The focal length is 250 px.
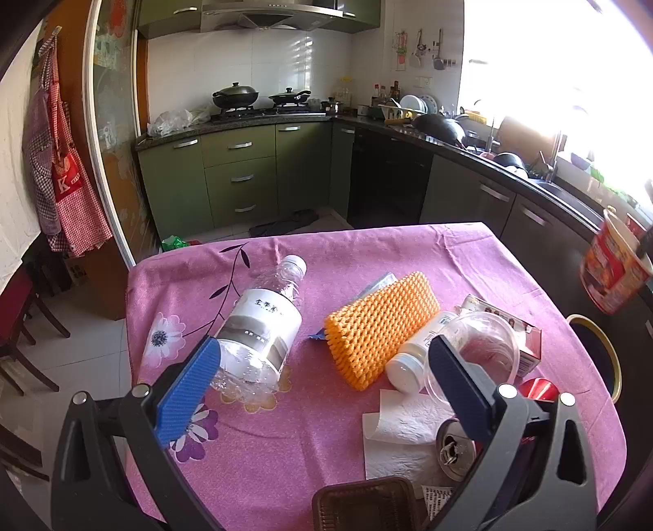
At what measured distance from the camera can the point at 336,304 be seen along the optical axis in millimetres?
285

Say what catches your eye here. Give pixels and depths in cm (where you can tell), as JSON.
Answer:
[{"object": "small carton", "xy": [518, 327], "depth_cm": 21.3}, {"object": "clear plastic cup", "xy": [478, 351]}, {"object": "tissue", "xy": [400, 433], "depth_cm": 16.0}, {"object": "can", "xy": [453, 449], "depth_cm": 13.3}, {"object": "brown tray", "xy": [367, 507]}, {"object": "clear plastic bottle", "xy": [261, 331]}]

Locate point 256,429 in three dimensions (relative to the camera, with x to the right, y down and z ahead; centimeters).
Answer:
(-5.5, 13.2, 17.2)

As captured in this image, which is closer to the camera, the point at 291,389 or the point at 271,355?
the point at 271,355

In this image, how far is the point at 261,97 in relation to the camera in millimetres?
1556

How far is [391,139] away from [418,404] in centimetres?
118.3

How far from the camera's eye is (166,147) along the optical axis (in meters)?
1.108

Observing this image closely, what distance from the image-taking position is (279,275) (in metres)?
0.281

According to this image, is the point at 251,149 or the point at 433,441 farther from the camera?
the point at 251,149

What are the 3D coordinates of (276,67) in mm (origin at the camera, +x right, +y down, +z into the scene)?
(-368, -1565, 1467)

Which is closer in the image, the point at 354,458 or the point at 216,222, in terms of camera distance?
the point at 354,458

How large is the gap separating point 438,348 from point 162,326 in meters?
0.278

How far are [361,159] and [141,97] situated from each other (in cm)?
159.4

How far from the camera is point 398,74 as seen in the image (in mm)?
1383

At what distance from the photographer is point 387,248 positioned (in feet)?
1.156

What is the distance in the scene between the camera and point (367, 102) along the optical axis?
168.9cm

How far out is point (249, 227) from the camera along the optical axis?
5.508 feet

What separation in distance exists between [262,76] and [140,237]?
57.38 inches
